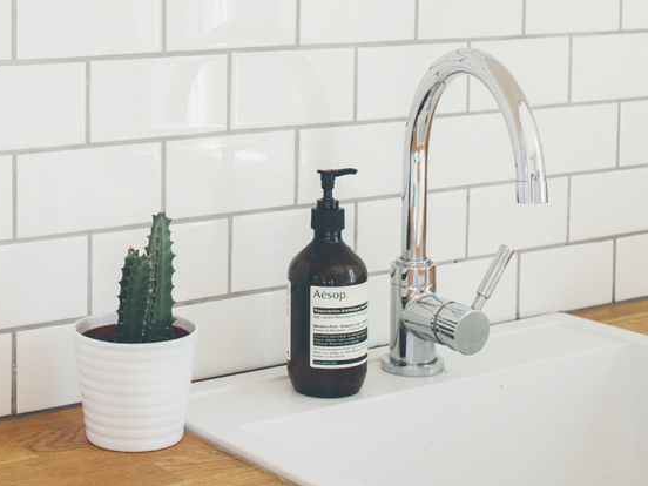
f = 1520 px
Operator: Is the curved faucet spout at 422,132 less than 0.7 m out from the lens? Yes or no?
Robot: No
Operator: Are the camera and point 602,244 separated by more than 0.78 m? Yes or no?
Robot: Yes
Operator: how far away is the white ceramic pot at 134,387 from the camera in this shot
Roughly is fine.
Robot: Approx. 1.4 m
